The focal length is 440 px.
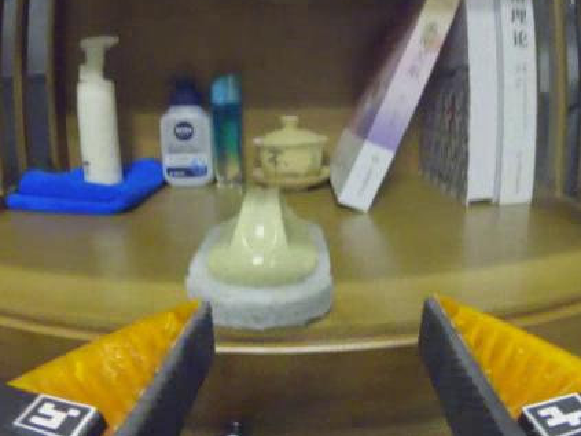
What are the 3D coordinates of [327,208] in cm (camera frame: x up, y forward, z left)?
(1.0, 40.8, -3.4)

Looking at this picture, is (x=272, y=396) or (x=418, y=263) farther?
(x=418, y=263)

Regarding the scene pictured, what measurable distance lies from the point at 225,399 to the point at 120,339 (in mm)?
102

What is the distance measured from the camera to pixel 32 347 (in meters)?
0.202

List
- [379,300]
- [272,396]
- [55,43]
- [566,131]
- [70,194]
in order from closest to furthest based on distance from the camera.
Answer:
[272,396] < [379,300] < [566,131] < [70,194] < [55,43]

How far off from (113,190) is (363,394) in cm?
31.0

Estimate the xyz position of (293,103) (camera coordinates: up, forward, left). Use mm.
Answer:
(152, 504, -3)

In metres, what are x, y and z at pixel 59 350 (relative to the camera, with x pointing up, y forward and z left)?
(-0.087, 0.202, 0.121)

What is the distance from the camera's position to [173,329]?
0.139 meters

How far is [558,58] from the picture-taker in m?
0.295

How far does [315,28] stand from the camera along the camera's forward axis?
469 millimetres

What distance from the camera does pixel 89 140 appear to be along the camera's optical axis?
443 mm

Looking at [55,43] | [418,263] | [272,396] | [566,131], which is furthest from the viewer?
[55,43]

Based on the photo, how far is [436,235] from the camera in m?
0.316

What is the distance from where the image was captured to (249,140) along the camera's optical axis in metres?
0.521

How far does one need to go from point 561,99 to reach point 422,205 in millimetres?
167

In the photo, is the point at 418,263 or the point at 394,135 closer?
the point at 418,263

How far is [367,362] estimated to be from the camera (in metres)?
0.197

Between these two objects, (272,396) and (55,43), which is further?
(55,43)

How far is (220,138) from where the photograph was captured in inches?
19.34

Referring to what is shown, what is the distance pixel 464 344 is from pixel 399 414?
0.375 feet

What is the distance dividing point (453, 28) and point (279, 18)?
213 mm

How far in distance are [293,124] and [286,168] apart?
6.1cm
